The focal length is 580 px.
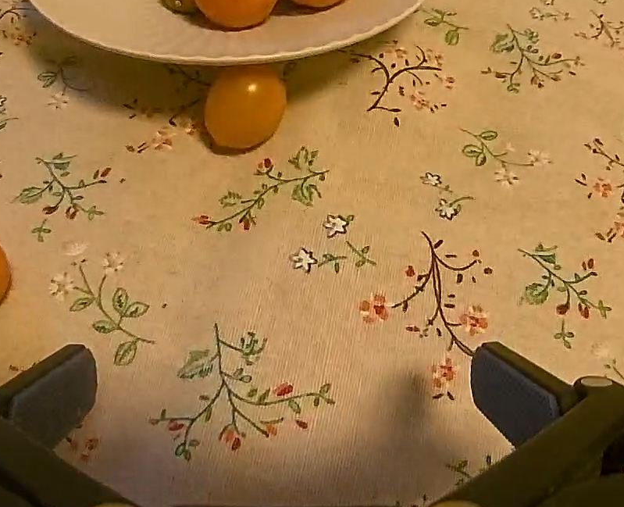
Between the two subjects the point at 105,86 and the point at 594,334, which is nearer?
the point at 594,334

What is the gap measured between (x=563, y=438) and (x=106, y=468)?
0.14 m

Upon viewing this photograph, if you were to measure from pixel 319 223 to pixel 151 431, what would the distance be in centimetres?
9.3

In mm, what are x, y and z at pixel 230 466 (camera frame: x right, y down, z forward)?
(-24, 64, 166)

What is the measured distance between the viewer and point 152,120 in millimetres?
238

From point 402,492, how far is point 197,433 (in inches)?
2.56

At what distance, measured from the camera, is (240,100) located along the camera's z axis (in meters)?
0.22

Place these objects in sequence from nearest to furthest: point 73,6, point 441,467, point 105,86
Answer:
1. point 441,467
2. point 73,6
3. point 105,86

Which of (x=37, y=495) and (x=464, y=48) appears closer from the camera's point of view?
(x=37, y=495)

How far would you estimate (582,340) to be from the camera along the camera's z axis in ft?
0.64

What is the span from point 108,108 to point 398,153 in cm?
12.7

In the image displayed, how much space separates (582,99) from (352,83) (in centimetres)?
11.8

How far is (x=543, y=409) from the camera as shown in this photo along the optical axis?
99mm

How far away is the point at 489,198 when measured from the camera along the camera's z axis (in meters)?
0.22

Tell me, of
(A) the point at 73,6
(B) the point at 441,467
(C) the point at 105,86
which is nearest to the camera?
(B) the point at 441,467

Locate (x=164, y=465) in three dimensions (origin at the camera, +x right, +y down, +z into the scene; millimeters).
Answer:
(-44, 66, 166)

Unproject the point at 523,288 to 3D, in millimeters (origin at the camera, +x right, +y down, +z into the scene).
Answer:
(78, 14, 205)

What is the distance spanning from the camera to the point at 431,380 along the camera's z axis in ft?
0.61

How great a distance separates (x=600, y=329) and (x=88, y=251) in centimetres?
19.4

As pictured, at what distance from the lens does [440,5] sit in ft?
0.93

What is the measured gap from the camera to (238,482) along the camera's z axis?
0.536ft

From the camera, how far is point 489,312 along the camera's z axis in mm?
199
